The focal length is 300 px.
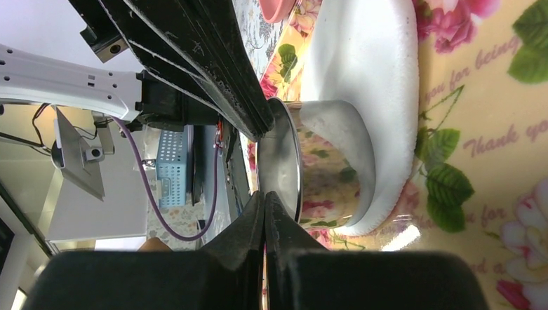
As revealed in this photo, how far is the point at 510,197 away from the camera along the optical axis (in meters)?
0.083

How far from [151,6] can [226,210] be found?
17.32 inches

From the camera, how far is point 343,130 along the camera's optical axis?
132 mm

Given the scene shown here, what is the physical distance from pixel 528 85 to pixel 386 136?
0.048m

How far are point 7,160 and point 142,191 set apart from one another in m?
1.727

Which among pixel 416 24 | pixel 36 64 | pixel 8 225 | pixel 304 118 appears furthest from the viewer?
pixel 8 225

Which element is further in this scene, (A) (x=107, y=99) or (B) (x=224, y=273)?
(A) (x=107, y=99)

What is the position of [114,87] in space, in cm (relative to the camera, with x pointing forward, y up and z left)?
(42.6, 9.7, 22.8)

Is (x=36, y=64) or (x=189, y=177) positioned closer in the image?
(x=36, y=64)

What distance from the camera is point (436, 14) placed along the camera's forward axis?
0.107 metres

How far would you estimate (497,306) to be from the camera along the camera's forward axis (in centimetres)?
8.7

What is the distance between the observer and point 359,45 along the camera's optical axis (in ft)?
0.435

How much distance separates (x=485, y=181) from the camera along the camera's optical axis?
0.090 metres

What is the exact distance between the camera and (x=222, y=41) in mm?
128

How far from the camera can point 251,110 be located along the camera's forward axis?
14.3cm

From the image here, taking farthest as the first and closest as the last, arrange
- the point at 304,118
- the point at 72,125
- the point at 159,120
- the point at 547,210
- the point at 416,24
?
1. the point at 72,125
2. the point at 159,120
3. the point at 304,118
4. the point at 416,24
5. the point at 547,210

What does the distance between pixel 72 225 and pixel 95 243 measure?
8.29 inches

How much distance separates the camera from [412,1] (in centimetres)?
11.7

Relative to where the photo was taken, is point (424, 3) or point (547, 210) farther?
point (424, 3)

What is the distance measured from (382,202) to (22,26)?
814 mm

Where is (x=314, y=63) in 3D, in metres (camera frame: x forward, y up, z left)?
(0.178, 0.053, -0.024)

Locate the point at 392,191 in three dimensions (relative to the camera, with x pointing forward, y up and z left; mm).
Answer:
(121, -15, -47)

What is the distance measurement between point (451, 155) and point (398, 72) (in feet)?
0.113
